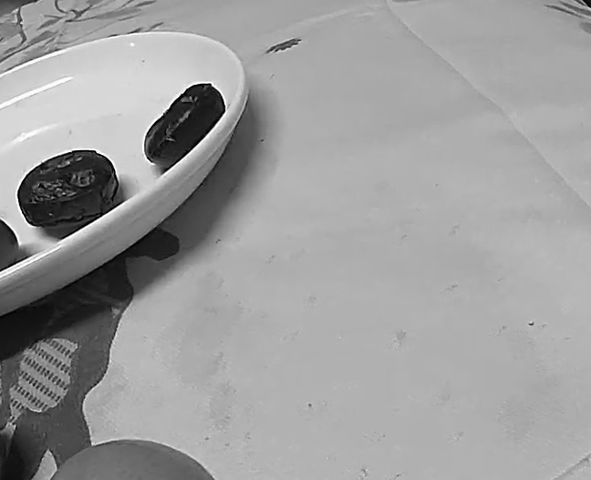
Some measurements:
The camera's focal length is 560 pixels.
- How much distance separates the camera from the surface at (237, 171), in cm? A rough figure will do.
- Measured from the camera, the surface at (237, 171) is 24 cm away.
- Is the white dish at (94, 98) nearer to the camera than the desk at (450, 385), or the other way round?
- The nearer to the camera, of the desk at (450, 385) and the white dish at (94, 98), is the desk.
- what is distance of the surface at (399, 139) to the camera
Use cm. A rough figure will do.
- Looking through the camera, the surface at (399, 139) is about 24 cm away.
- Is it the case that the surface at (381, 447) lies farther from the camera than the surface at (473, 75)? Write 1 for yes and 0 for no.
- 0
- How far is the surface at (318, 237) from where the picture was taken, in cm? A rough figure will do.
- The camera is separated from the surface at (318, 237) by 20 cm.
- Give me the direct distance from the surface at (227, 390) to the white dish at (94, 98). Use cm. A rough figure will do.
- The 3D distance between the surface at (227, 390) and the white dish at (94, 98) comes to 24 cm.
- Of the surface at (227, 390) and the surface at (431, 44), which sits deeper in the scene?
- Between the surface at (227, 390) and the surface at (431, 44), the one lying at greater depth is the surface at (431, 44).
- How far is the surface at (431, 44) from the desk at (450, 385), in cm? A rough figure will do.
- Between the surface at (431, 44) and the desk at (450, 385), the distance is 23 cm.
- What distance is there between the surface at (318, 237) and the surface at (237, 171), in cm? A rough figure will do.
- The distance from the surface at (318, 237) to the surface at (237, 171) is 6 cm.
